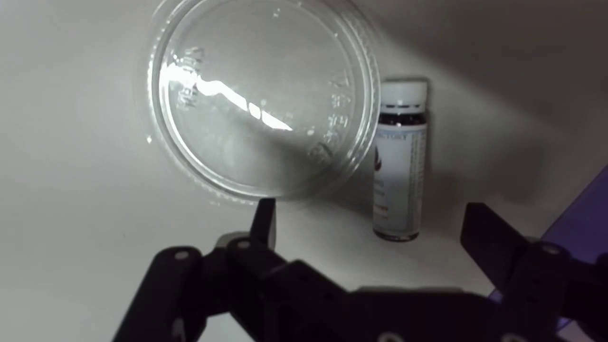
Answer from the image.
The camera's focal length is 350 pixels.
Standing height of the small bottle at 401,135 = 2.0 cm.
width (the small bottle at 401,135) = 2.4 cm.
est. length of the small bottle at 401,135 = 8.0 cm.
